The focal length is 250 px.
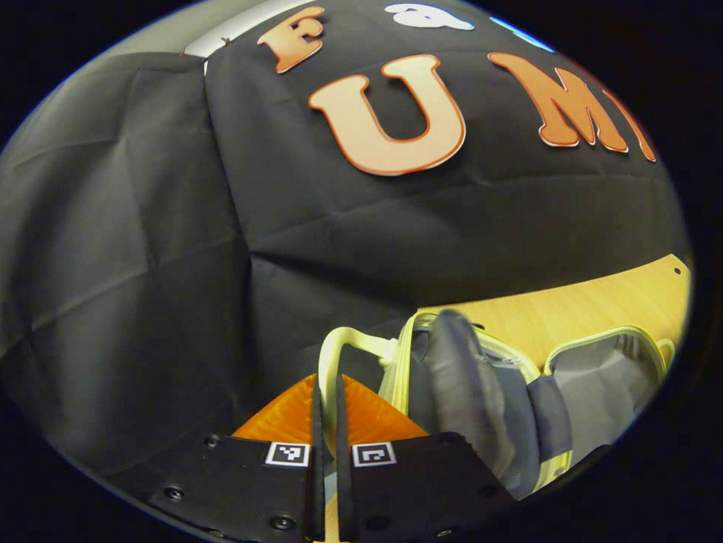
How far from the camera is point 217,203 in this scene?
0.560 m

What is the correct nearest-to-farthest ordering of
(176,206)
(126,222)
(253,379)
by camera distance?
(126,222) < (176,206) < (253,379)

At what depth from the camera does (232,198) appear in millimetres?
613

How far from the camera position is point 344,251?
657 mm

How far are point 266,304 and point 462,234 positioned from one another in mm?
584

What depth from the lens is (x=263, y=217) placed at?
2.082 ft

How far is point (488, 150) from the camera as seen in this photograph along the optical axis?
0.431 meters

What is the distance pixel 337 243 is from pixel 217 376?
52.1 centimetres

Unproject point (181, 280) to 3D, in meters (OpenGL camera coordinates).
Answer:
(-0.411, -0.023, -0.444)

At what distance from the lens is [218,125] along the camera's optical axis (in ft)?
1.718

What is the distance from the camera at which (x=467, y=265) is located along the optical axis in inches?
23.11

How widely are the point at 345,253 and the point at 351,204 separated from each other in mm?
153

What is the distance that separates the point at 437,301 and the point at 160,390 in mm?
763

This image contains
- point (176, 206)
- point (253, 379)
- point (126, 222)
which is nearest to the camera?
point (126, 222)

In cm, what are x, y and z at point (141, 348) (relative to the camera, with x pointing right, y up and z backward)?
(-44.6, -18.3, -31.5)

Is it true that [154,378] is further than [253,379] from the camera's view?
No

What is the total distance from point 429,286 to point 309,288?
34.4cm

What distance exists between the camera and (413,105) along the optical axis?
1.409ft

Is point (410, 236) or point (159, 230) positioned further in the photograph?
point (410, 236)

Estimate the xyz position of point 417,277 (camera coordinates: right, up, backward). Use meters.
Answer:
(0.154, -0.019, -0.645)

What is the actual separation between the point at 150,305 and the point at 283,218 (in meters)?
0.435

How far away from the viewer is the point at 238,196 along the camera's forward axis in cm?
61.4

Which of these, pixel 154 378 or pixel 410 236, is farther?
pixel 410 236
